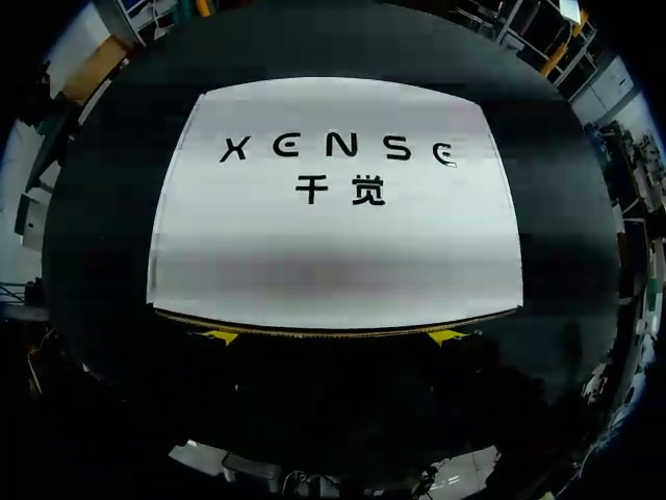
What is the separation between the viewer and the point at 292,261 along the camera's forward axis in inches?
2.98

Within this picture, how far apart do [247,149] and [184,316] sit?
74 millimetres

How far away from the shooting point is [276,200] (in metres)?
0.080

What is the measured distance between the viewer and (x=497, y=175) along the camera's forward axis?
89 millimetres

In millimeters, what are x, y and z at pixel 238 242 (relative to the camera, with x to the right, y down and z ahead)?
(-35, -1, 76)

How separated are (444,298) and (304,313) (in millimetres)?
53

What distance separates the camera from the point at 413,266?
7.8 cm

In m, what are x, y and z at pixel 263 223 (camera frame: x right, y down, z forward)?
(-0.026, -0.008, 0.078)

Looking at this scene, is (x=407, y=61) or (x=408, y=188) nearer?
(x=408, y=188)

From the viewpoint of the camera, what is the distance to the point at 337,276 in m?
0.075

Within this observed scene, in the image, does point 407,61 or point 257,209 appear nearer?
point 257,209

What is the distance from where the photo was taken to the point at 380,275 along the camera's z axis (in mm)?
76

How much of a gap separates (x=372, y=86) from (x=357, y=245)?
3.42 inches

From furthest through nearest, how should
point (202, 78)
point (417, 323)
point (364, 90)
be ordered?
1. point (202, 78)
2. point (364, 90)
3. point (417, 323)

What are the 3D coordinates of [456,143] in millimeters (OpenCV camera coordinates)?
(62, -51, 90)

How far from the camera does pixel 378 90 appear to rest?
94mm

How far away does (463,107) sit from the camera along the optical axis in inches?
3.82

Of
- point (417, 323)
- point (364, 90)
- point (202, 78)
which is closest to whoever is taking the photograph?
point (417, 323)

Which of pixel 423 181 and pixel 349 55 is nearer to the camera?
pixel 423 181

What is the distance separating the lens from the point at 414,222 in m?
0.081

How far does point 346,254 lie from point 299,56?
0.217m

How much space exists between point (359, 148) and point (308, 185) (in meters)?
0.027

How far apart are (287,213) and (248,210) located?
0.016 m
